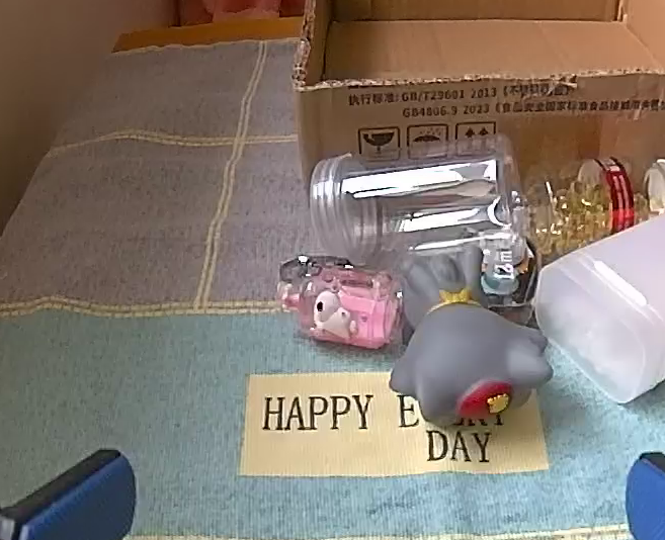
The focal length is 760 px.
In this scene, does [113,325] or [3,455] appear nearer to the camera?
[3,455]

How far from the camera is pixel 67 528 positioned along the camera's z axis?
0.364 feet

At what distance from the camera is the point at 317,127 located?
0.362 meters

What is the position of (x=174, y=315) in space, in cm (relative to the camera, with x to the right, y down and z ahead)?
(-7.4, 2.1, 35.0)

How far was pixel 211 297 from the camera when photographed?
0.359 metres

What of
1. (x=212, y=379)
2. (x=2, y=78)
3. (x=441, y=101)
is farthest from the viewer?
(x=2, y=78)

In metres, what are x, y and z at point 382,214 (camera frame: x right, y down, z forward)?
(0.022, -0.025, 0.343)

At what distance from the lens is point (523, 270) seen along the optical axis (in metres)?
0.339

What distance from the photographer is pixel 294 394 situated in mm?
310

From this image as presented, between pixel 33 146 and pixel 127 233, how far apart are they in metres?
0.240

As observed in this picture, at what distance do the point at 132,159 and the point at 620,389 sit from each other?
1.030 feet

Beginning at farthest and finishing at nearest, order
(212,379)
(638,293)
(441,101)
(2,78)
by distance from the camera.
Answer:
(2,78), (441,101), (212,379), (638,293)

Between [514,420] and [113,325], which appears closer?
[514,420]

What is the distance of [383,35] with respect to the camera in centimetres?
54.6

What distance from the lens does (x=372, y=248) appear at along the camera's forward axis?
351mm

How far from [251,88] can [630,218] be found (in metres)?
0.283

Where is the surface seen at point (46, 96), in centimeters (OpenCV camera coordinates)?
(-24.6, -14.7, 60.1)

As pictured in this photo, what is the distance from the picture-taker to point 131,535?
0.857ft

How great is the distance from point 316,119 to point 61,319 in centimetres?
15.6

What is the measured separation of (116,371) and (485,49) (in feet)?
1.151

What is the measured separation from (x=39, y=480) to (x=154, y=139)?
0.251 metres

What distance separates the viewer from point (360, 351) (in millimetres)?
325

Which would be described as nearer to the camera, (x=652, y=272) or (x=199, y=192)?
(x=652, y=272)
